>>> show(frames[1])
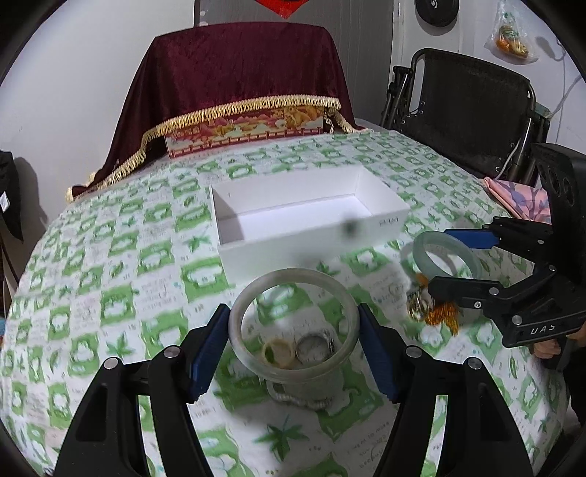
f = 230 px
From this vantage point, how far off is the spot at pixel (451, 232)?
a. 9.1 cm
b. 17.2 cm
b.
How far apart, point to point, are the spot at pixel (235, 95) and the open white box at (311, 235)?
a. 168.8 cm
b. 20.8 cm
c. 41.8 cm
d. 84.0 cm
c.
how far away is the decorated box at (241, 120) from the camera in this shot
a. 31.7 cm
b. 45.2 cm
b.
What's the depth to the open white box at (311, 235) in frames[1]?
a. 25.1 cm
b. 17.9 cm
b.
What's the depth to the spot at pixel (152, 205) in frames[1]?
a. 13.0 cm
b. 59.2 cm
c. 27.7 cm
c.
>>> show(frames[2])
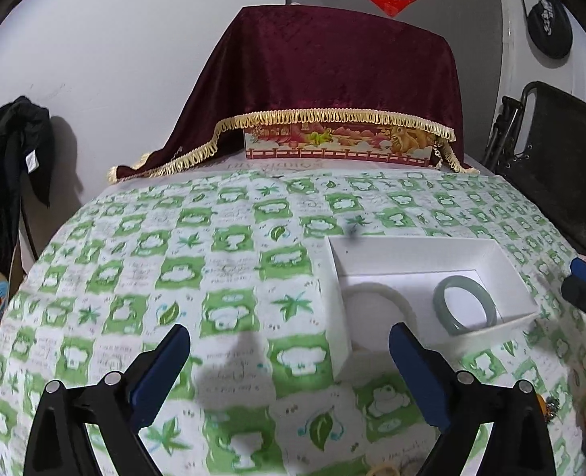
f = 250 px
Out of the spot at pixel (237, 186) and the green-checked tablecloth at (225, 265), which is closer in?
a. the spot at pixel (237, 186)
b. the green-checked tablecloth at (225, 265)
b.
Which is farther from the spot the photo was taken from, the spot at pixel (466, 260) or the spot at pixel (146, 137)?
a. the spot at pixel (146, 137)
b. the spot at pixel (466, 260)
a.
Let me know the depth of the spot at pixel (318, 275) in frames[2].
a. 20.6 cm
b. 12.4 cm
a.
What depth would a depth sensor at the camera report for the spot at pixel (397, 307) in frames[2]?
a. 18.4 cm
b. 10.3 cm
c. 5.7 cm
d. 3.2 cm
a.
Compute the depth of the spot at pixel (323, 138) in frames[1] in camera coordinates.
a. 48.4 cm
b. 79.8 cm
a.
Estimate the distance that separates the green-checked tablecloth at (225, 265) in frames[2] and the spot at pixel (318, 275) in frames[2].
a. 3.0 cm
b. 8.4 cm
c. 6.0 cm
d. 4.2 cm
b.
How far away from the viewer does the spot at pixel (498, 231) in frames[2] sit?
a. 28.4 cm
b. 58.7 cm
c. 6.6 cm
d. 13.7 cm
a.
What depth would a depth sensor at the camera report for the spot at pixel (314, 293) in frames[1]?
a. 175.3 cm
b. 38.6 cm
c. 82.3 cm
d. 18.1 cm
d.
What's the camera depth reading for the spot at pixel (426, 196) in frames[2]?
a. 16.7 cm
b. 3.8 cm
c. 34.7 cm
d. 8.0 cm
c.
